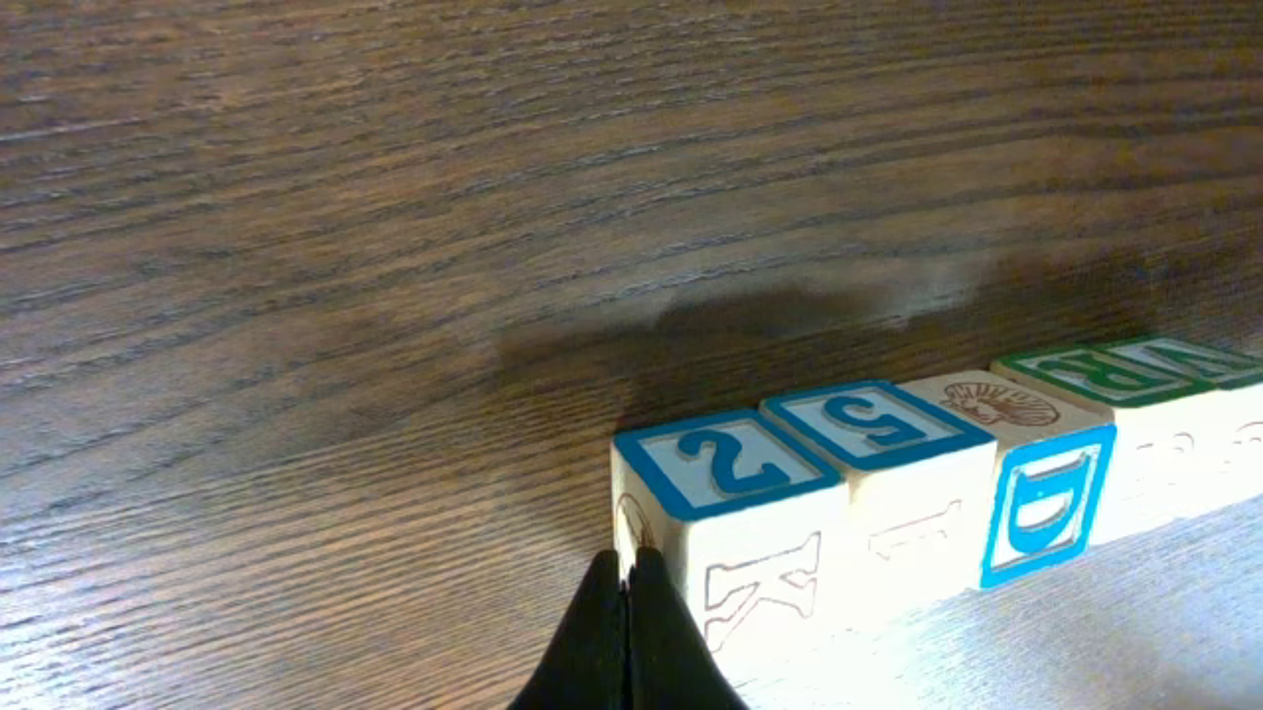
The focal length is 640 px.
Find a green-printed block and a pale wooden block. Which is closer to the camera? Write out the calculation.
Green-printed block: pixel (1102, 375), depth ≈ 13.3 cm
Pale wooden block: pixel (914, 460), depth ≈ 9.8 cm
Comparison: 9.8 < 13.3
Closer to the camera: pale wooden block
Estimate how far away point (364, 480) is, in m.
0.100
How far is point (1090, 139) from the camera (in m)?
0.134
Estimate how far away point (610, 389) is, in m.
0.111
